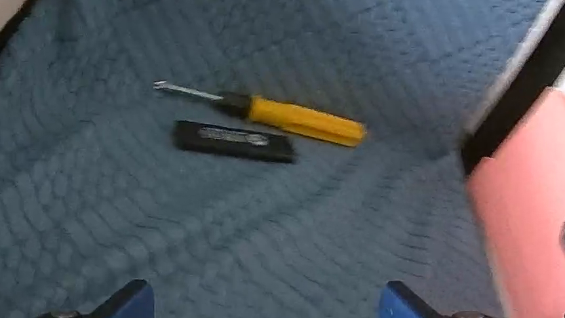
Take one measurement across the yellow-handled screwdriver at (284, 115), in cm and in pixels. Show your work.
Physical size ≈ 16.5 cm
Opposite edges: (155, 81), (363, 137)
Apparent size = sqrt((363 - 155)^2 + (137 - 81)^2) = 215 px
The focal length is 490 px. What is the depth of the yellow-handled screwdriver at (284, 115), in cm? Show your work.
Depth = focal length * physical size / apparent size = 490 * 16.5 / 215 = 37.6 cm
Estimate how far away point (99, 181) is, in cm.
26.3
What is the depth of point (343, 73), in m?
0.366
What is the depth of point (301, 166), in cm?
34.8
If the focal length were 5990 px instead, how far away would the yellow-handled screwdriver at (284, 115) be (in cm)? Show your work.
Depth = focal length * physical size / apparent size = 5990 * 16.5 / 215 = 459.7 cm
